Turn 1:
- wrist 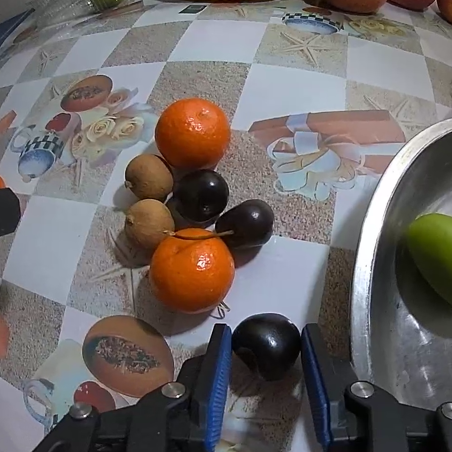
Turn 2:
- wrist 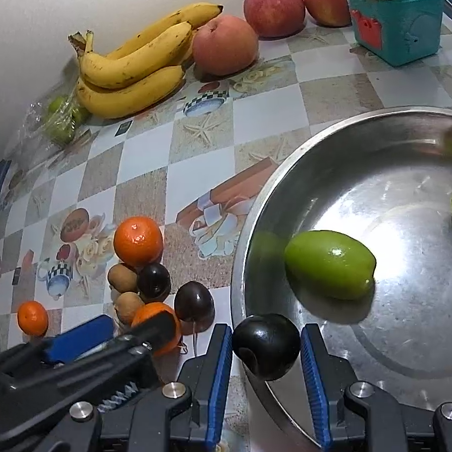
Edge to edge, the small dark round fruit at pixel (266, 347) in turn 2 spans 26 mm.
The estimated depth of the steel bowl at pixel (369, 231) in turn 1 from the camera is 117 mm.
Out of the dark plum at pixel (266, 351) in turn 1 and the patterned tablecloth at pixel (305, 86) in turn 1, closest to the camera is the dark plum.
